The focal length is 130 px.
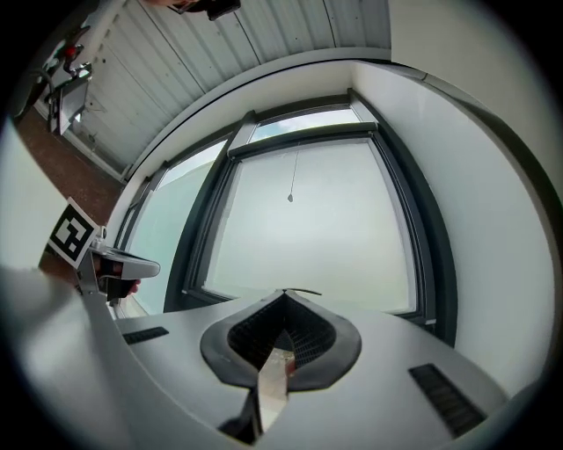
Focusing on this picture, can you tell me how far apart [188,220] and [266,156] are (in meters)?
0.551

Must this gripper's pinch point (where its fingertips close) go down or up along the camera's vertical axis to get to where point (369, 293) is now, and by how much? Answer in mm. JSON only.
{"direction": "down", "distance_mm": 151}

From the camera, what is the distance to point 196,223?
0.560 metres

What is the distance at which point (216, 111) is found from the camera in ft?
3.470

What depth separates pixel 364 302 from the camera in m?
0.318

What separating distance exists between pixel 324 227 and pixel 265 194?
1.039 feet

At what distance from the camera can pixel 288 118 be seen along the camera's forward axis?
96.4 cm

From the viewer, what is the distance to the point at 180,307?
42.2cm

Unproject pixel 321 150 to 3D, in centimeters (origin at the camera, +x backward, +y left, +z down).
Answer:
(-62.8, -20.6, -38.5)

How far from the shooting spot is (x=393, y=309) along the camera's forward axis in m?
0.271

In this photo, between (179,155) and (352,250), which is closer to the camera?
(352,250)

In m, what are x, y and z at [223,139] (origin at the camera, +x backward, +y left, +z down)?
(-1.248, 0.639, -0.937)

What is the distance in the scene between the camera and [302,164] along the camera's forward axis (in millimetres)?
627

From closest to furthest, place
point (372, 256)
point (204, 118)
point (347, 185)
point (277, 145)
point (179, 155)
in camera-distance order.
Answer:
point (372, 256) < point (347, 185) < point (277, 145) < point (204, 118) < point (179, 155)

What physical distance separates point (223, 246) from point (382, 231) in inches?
25.21

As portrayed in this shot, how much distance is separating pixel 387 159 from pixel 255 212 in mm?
609

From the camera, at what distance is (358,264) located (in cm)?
37.4

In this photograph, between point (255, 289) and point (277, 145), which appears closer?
point (255, 289)

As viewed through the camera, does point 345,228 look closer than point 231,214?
Yes

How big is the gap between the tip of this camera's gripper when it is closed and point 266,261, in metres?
0.383

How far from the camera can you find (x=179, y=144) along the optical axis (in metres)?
1.416

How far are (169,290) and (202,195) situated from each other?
0.474 m

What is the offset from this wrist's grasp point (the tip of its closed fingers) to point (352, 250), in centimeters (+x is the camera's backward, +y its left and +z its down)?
(-29.3, -23.6, 3.4)

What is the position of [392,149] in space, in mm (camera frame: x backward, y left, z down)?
(-406, -452, -304)

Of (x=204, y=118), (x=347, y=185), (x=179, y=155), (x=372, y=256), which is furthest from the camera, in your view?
(x=179, y=155)

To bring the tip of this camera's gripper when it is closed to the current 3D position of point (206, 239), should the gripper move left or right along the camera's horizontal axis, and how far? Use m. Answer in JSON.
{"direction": "left", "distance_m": 0.340}

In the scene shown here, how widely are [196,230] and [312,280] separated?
0.538 m
